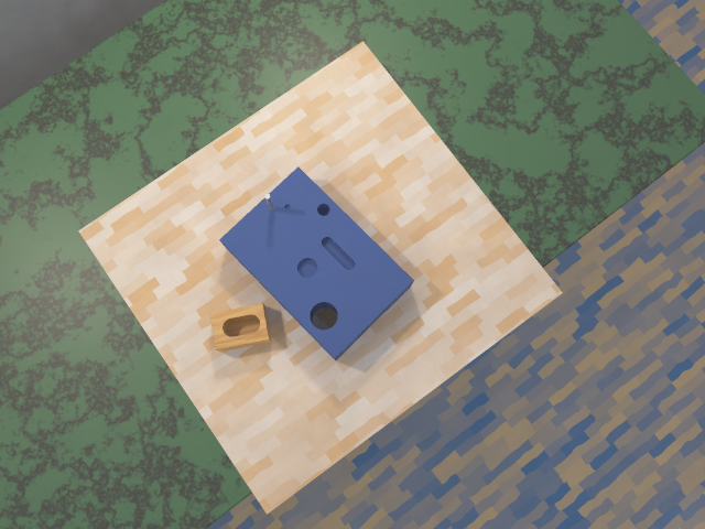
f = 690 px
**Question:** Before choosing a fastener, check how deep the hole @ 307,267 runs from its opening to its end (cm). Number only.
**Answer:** 0.7

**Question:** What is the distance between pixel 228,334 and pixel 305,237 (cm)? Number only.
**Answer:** 15.5

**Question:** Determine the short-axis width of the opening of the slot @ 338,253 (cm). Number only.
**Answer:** 1.4

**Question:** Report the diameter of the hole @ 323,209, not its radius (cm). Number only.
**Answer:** 1.5

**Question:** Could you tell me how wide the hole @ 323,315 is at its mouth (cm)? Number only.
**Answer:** 3.3

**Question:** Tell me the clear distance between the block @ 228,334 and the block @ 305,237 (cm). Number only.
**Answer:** 1.5

